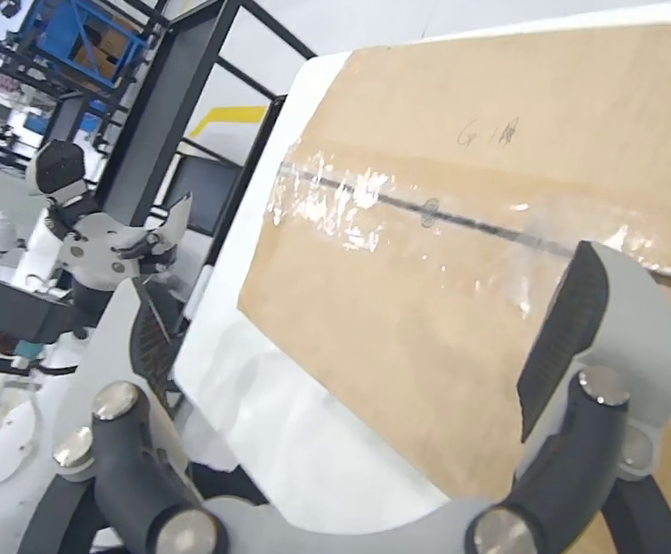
does the spot at column 470, row 115 exceed 0.1 meters in distance from the camera
Yes or no?
Yes.
How far into the scene is the spot at column 659, row 37, counting from the camera?
0.174 meters.
Identify whichever of the spot at column 653, row 91 and the spot at column 429, row 167 lies farther from the camera.
The spot at column 429, row 167.
What's the depth of the spot at column 462, row 151 in this frame?
0.240 meters.
Which is further off, the spot at column 21, row 304 or the spot at column 530, row 2?
The spot at column 530, row 2.
what's the real distance the spot at column 21, row 304 to the spot at column 530, row 2
1.442 meters.
